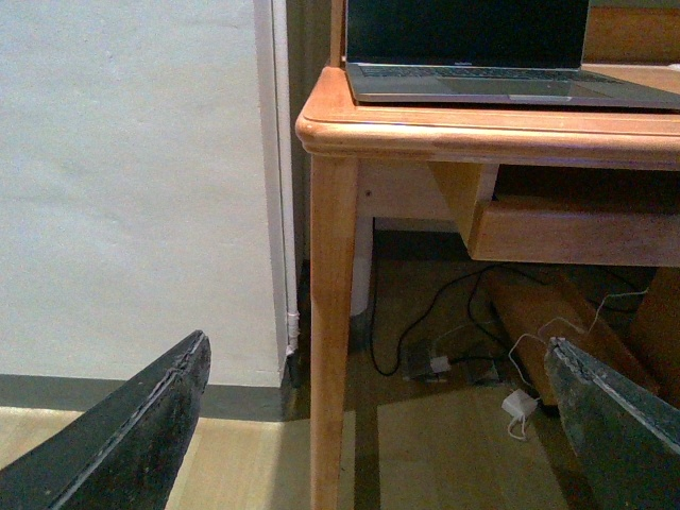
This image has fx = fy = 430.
Sideways distance, fingertips to the desk leg @ (334, 174), in centimetres?

left 1.3

How far must you still advance to be level with the desk leg @ (334, 174), in centimetres? Leave out the unit.

24.6

